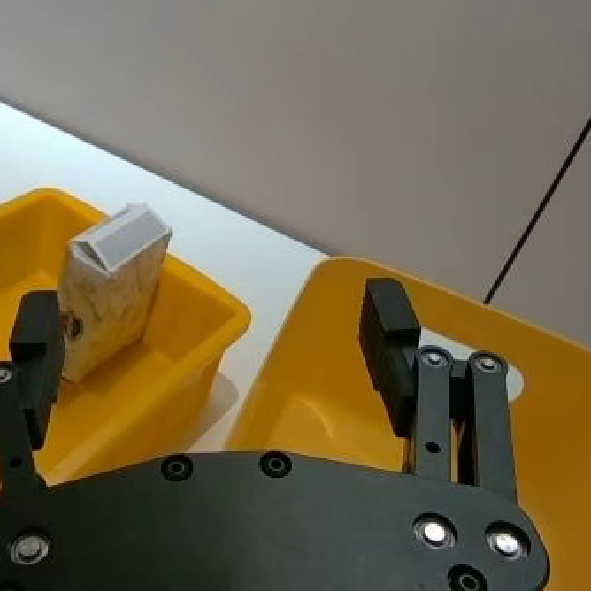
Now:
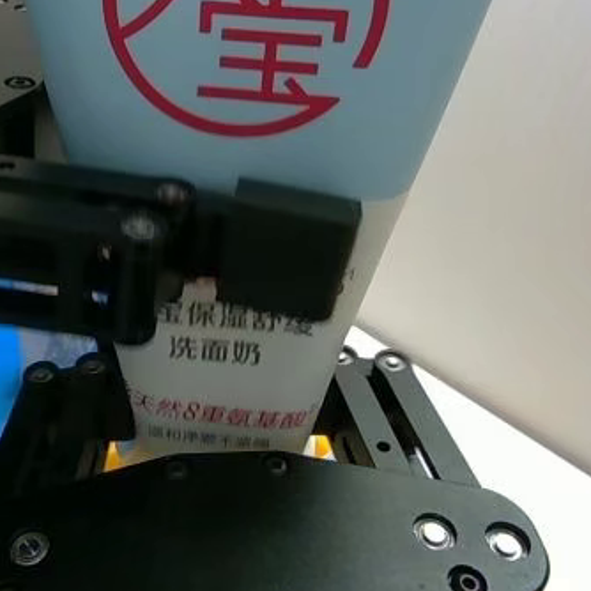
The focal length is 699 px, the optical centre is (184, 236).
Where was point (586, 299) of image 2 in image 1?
[296, 107]
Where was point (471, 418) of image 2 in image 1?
[222, 216]
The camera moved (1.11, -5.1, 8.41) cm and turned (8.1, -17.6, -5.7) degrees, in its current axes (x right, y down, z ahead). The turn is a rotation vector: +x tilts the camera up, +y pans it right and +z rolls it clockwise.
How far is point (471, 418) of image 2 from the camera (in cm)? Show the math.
In image 1: (222, 216)
Lens distortion: small
Corrected for the turn = (222, 216) rotated by (-8.1, 17.6, 5.7) degrees = (446, 333)
Shift in y = 333 - 418 = -85 px
Pixels from centre = 333 - 236 = 97 px
Depth = (focal length * move down - pixels from centre * move ahead) / shift = (699 * (-5.1) - 97 * 8.41) / (-85) = (-3564.9 - 815.77) / (-85) = -4380.67 / (-85) = 51.5 cm
